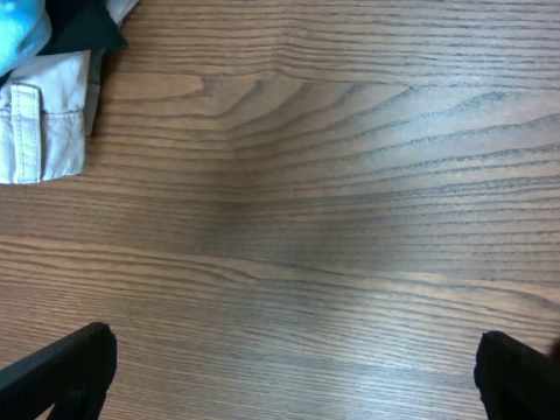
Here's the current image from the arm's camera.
Operator: how far the surface at [314, 296] from the surface at [258, 170]
Use millimetres. Write numbers in words.
Robot: ninety-six millimetres
Operator: If I'm looking through this camera, how far away is the surface at [308, 323] (millimetres)? Write numbers in words.
Robot: two hundred seventy-one millimetres
Operator: If I'm looking through this camera, how far away is the surface at [314, 296] (millimetres)? Write numbers in words.
Robot: two hundred sixty-six millimetres
Operator: Compare the surface at [414, 313] with the surface at [62, 249]: which one is closer to the camera?
Robot: the surface at [414, 313]
Operator: Compute the norm of the vector from the surface at [308, 323] to the surface at [414, 313]. Use millimetres. Write numbers in words.
Robot: seventy-four millimetres
Operator: Determine whether the surface at [258, 170] is positioned at a distance of less than 100 millimetres from the camera.
Robot: no
Operator: Tell me the distance between the camera and the surface at [442, 256]. Use millimetres. Write numbers in words.
Robot: two hundred forty-four millimetres
Operator: Give the depth of the surface at [470, 397] relative to the camera. Use millimetres. Write numbers in words.
Robot: two hundred sixty-one millimetres
